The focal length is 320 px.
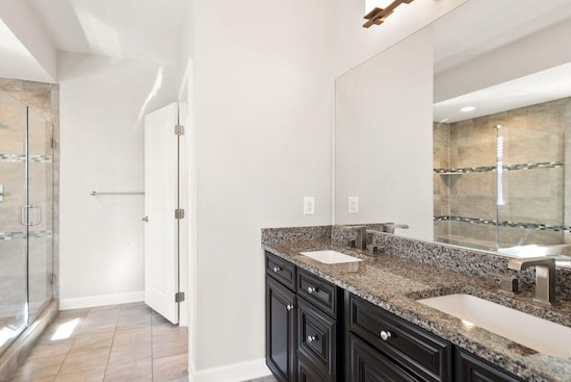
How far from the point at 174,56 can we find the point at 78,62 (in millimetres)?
1019

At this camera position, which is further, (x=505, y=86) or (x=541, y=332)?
(x=505, y=86)

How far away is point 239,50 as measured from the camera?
6.89 ft

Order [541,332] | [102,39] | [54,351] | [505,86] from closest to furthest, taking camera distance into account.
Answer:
[541,332] < [505,86] < [54,351] < [102,39]

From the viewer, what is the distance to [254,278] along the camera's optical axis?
217 centimetres

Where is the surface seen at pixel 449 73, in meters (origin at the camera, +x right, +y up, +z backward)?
(0.79, 0.57, -1.56)

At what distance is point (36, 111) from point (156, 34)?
1505mm

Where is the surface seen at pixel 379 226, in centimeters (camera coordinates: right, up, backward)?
(58, -22, -204)

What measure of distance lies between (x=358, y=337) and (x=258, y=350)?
1119mm

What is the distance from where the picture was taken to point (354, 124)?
2240 millimetres

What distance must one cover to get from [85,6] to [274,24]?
1636mm

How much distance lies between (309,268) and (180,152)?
1.87 meters

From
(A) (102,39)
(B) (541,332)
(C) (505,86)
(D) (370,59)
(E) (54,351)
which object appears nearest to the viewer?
(B) (541,332)

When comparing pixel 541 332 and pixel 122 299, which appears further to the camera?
pixel 122 299

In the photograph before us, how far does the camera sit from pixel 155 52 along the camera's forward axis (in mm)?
3403

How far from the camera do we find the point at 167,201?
2.97 m

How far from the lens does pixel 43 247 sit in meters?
3.12

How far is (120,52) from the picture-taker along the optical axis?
11.0 feet

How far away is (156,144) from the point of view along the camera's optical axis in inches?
125

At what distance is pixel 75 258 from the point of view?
3.34m

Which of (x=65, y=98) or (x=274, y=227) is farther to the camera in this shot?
(x=65, y=98)

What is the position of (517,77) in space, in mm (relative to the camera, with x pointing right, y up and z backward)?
(899, 443, -1280)

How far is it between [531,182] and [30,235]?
3763mm
